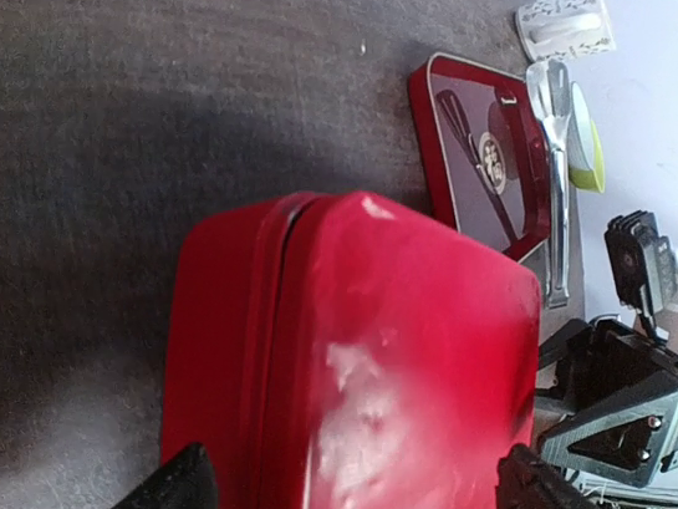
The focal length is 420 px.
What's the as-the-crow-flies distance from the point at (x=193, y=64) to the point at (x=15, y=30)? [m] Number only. 0.073
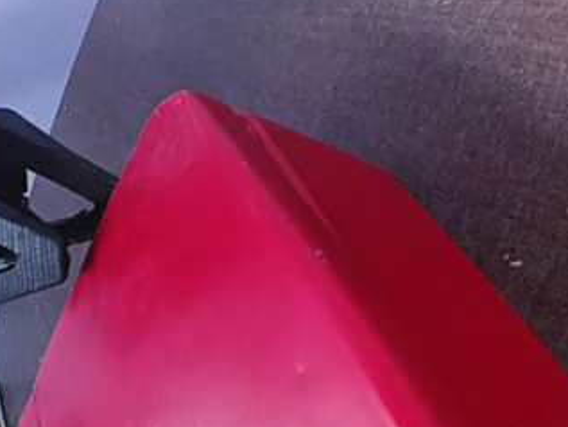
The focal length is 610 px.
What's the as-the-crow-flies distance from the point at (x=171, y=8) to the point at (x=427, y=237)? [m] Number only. 0.293
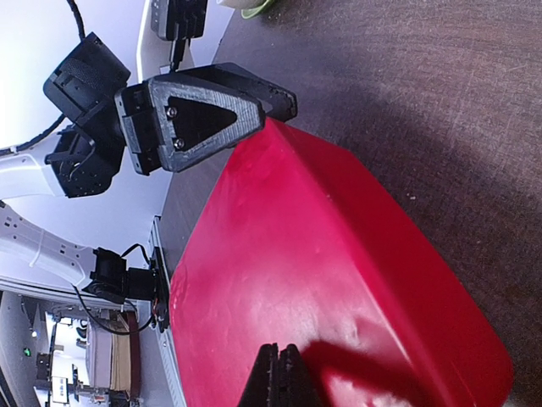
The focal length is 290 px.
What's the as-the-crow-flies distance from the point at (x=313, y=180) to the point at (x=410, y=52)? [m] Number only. 0.115
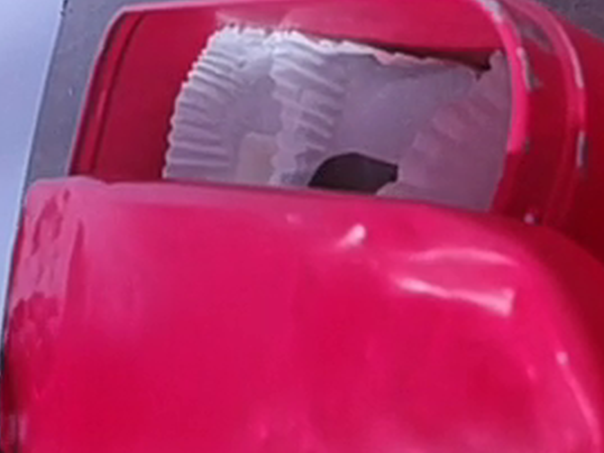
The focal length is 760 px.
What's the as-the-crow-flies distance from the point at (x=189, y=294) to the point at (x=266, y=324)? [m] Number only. 0.021
